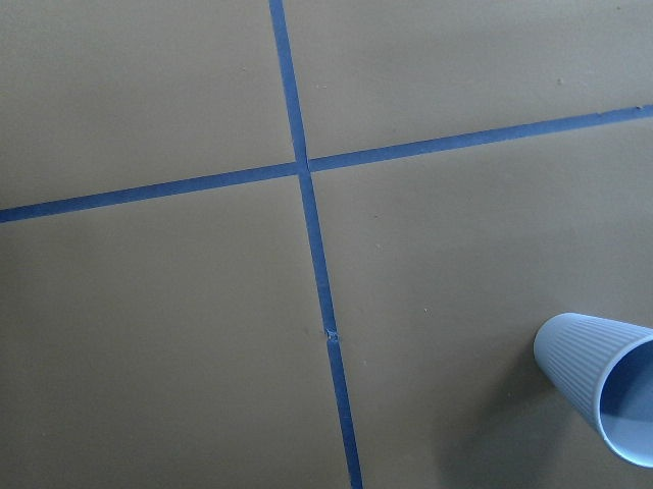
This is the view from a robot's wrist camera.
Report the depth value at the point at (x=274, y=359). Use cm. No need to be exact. 37
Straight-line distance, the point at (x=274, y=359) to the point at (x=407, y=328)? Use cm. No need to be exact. 11
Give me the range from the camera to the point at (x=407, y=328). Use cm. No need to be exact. 38
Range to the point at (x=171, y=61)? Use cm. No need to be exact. 35
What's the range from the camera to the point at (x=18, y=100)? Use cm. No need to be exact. 35
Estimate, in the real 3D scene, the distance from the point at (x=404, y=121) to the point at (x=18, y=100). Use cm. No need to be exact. 29
